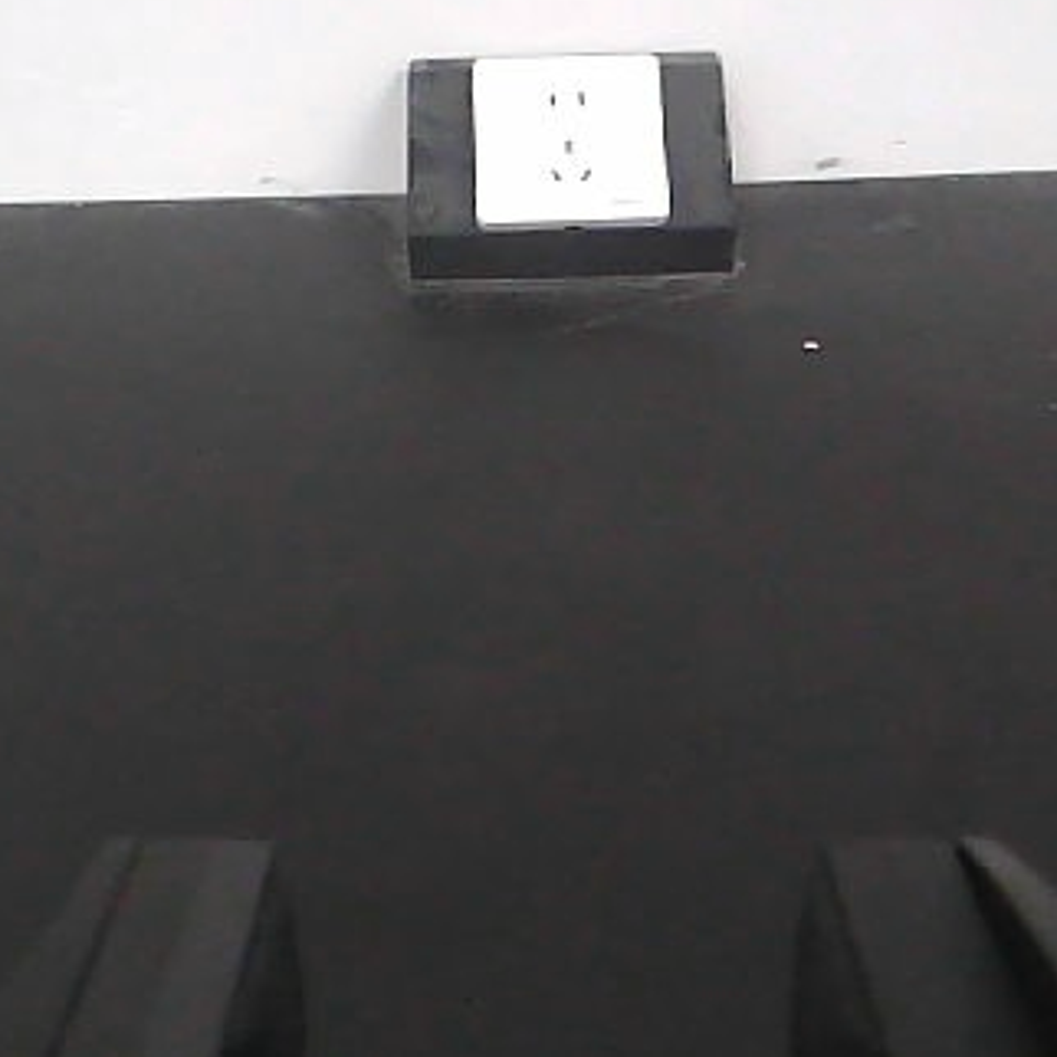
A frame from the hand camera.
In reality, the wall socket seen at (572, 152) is 8.6 centimeters wide.
